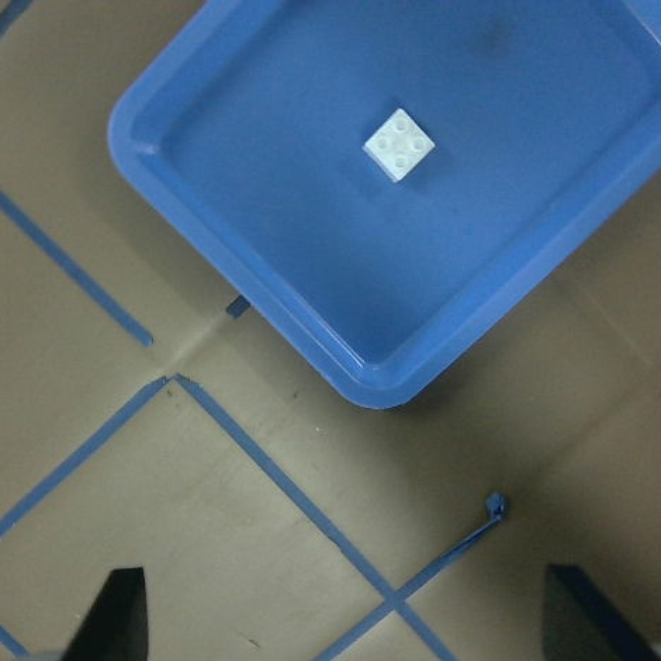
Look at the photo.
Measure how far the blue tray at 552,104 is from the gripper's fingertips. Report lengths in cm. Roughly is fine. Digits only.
38

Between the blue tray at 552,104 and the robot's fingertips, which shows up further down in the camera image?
the robot's fingertips

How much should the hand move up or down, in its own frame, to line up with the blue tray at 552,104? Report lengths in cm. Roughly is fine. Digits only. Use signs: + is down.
-18

